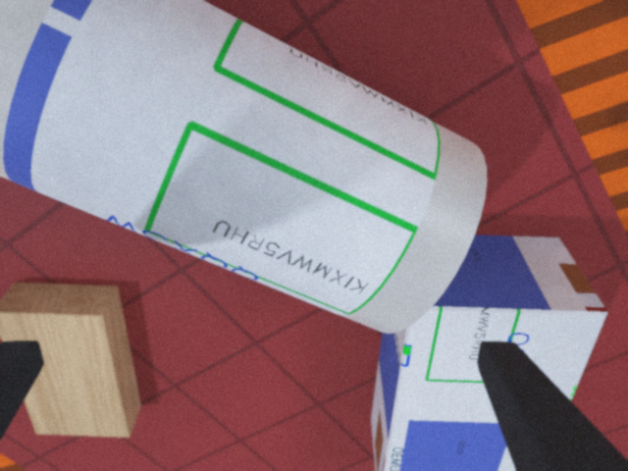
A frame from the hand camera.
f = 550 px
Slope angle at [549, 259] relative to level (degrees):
90
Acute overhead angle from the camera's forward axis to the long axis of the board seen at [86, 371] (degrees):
1
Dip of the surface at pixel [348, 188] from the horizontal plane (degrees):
30
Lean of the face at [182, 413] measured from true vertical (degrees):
90
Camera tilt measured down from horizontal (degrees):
57
